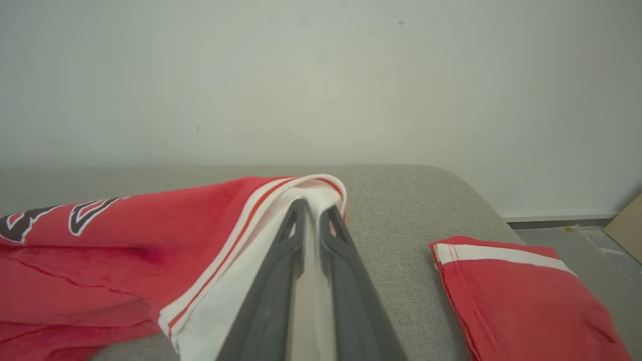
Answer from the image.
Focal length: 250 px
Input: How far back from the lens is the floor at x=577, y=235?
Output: approximately 74.8 cm
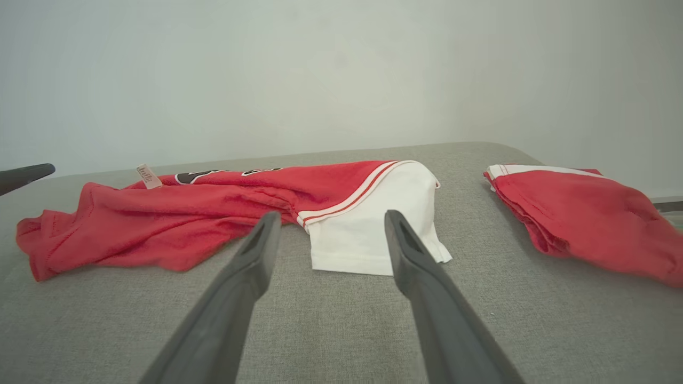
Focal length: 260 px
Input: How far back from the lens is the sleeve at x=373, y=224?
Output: approximately 23.7 cm
